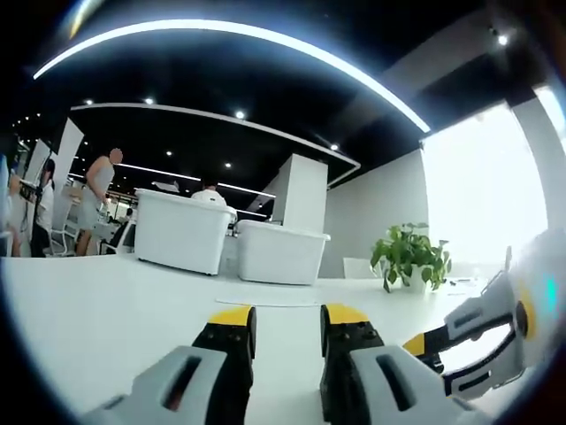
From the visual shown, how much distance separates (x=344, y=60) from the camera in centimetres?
125.1

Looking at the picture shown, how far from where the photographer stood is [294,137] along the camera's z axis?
9.732 feet

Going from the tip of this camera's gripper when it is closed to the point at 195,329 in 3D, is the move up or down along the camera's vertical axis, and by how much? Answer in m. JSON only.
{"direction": "down", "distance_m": 0.115}

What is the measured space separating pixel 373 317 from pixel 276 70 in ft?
8.46

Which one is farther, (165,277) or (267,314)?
(165,277)

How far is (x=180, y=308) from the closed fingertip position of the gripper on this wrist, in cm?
26.9

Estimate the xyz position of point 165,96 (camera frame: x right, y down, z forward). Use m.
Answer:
(-2.048, -1.979, 2.120)

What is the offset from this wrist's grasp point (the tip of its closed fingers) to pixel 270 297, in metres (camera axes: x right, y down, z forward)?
(-0.051, 0.186, 0.382)

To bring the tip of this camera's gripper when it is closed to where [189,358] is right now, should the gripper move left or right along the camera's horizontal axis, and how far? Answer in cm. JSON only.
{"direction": "left", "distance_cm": 3.3}

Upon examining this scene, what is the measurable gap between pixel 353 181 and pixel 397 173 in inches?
49.48

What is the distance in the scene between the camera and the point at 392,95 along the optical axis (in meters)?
1.47

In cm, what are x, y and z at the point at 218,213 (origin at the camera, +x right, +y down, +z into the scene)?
(-26.1, -0.8, 66.4)

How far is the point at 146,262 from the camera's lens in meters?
0.55

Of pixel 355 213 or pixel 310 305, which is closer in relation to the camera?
pixel 310 305

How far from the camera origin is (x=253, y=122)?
2.71 metres

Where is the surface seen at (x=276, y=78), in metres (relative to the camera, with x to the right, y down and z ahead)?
(-0.162, -1.802, 1.961)

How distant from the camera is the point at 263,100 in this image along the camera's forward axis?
235.4 cm

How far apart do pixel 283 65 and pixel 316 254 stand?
2.24 meters

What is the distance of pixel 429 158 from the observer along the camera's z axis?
2.09 m

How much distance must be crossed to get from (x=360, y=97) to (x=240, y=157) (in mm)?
2826

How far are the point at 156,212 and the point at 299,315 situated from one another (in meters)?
0.60

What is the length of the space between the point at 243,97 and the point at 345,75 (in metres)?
1.49

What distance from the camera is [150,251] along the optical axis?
1.847 feet

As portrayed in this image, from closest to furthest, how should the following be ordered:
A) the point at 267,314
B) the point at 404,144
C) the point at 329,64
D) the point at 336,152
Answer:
1. the point at 267,314
2. the point at 329,64
3. the point at 404,144
4. the point at 336,152

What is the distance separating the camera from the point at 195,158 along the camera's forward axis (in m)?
4.04

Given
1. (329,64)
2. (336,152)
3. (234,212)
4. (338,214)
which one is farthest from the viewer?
(338,214)

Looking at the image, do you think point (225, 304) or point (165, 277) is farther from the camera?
point (165, 277)
